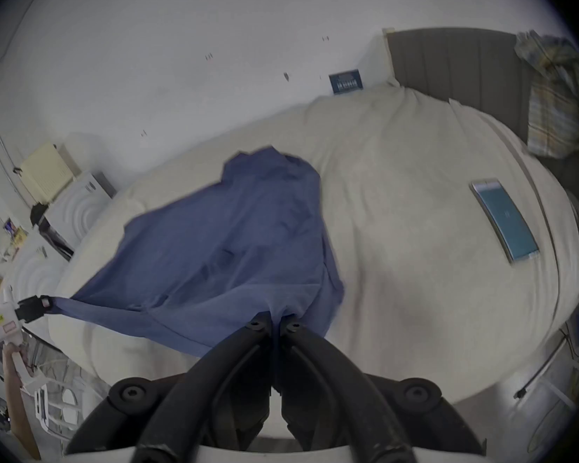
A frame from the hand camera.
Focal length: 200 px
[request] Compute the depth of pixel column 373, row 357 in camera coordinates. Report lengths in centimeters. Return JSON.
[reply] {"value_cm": 17.2}
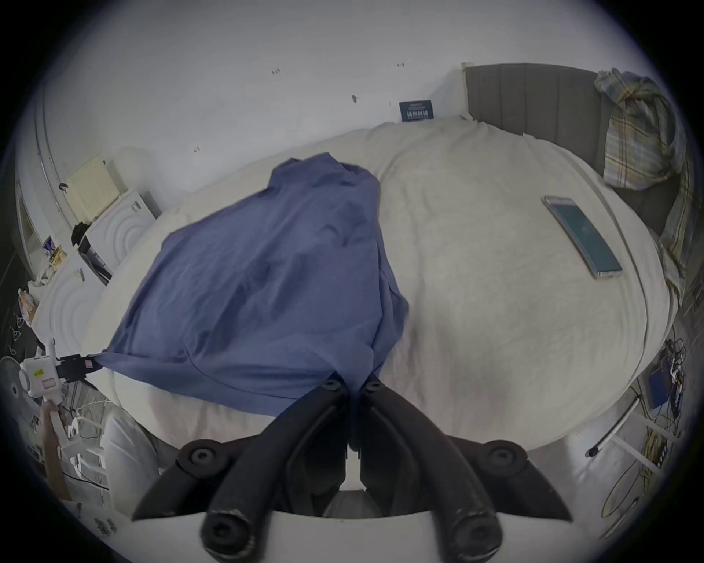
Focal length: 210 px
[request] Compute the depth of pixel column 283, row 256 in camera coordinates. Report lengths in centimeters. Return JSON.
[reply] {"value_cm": 25.7}
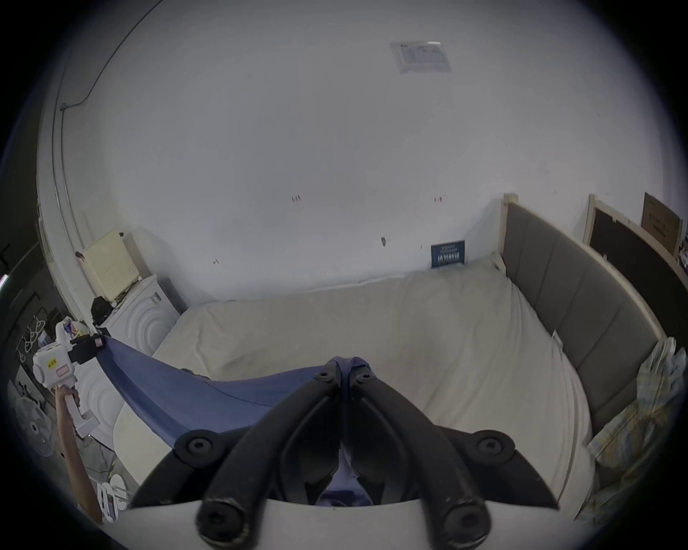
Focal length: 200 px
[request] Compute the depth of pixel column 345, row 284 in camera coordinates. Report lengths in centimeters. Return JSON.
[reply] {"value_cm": 103.5}
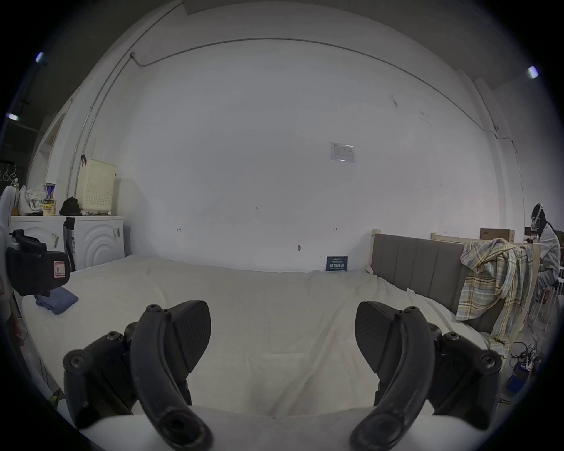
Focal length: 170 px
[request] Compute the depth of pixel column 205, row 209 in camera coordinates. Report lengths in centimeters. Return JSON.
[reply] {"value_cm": 122.1}
